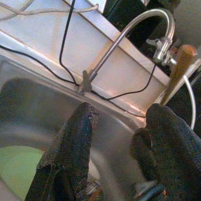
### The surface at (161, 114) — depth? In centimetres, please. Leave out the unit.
8.6

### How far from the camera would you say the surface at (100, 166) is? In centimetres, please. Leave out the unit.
63.2

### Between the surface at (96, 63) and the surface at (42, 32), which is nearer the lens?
surface at (42, 32)

